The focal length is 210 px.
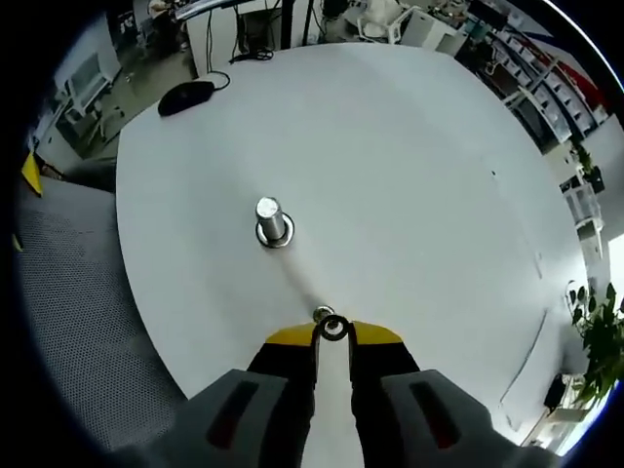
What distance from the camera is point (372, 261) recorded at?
0.702 feet

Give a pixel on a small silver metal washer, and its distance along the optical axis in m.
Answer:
(333, 328), 0.125 m

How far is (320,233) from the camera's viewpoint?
21.5 cm

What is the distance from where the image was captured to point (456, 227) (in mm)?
243

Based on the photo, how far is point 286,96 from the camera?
0.895 ft

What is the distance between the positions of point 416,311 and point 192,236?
265 millimetres

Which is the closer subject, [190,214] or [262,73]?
[190,214]

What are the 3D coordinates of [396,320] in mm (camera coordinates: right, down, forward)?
(78, 94, 198)

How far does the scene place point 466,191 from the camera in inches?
10.50

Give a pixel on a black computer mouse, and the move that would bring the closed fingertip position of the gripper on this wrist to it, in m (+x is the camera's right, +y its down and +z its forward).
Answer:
(185, 96), offset (-0.247, -0.290, 0.104)

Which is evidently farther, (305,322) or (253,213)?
(253,213)

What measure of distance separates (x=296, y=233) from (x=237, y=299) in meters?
0.092

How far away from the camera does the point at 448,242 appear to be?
0.768 feet

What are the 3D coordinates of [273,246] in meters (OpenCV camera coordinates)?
(-0.049, 0.013, 0.195)

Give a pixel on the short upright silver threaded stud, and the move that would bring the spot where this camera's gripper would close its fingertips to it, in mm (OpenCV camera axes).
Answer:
[270, 219], offset (-50, -65, 17)

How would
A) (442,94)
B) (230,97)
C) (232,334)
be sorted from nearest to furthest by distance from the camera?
1. (232,334)
2. (230,97)
3. (442,94)

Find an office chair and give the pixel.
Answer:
[68, 312]

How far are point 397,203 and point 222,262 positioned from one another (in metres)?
0.210

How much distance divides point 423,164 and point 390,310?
21.0 centimetres

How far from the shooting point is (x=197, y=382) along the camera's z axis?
0.484 feet

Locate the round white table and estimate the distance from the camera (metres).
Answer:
(419, 185), 0.253 metres

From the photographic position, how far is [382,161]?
0.255 meters
